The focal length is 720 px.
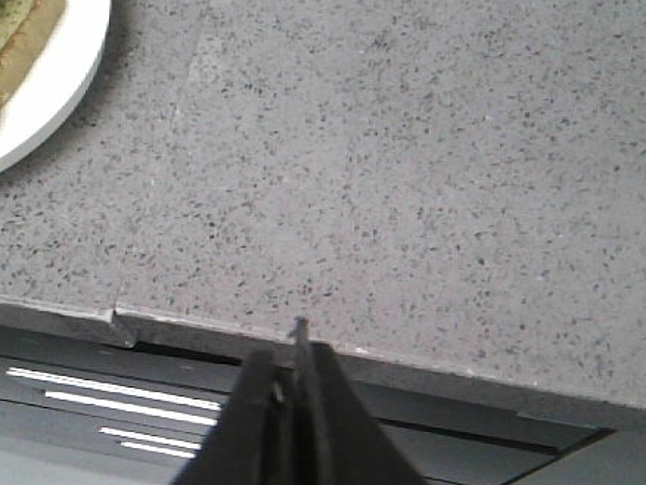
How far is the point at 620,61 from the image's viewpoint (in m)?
0.32

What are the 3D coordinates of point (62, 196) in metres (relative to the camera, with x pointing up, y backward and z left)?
(0.019, -0.297, 0.109)

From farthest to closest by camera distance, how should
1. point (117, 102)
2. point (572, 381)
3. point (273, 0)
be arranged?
point (273, 0) > point (117, 102) > point (572, 381)

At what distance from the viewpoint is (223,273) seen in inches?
11.15

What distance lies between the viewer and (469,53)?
325 mm

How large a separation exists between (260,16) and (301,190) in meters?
0.10

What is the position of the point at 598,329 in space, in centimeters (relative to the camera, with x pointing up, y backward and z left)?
(-3.1, -27.4, -9.9)

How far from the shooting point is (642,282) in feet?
0.92

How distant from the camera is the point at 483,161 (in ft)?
0.99

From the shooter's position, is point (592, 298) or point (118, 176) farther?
point (118, 176)

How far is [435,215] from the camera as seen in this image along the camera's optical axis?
0.29 m

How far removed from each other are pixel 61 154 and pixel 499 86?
191 mm

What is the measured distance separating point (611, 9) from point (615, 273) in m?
0.13

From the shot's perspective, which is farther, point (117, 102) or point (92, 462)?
point (92, 462)

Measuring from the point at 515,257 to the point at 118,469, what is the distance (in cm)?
95.5

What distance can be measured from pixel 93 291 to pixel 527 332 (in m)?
0.16

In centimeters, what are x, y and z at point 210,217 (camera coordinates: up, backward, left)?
(1.0, -29.3, 4.6)

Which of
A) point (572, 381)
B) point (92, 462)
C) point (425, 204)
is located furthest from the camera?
point (92, 462)

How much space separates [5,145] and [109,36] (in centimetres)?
7.3

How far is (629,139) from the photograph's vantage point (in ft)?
1.01

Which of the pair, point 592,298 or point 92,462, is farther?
point 92,462

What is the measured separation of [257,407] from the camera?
0.306 feet

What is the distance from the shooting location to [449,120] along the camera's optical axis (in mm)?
311
